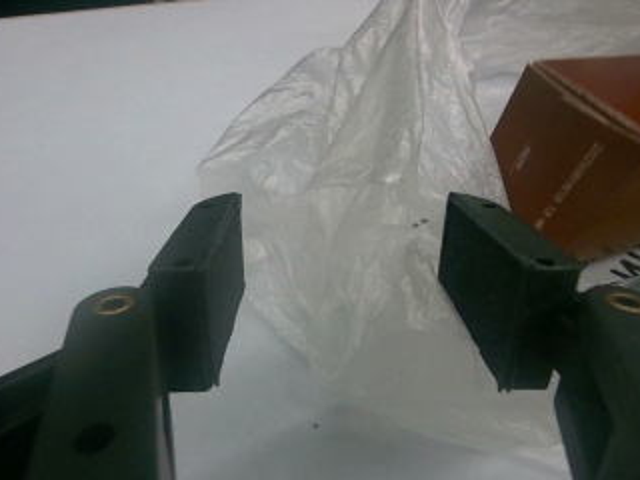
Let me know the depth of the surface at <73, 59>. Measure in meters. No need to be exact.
Looks like 0.28 m.
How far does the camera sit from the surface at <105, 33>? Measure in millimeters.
About 311 mm from the camera.
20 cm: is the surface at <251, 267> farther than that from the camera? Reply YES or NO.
NO.
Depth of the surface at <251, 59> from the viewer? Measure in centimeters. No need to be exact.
Around 30 cm.
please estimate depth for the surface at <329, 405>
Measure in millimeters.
The camera is 140 mm from the surface at <329, 405>.
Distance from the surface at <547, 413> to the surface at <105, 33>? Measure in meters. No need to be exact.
Looks like 0.35 m.
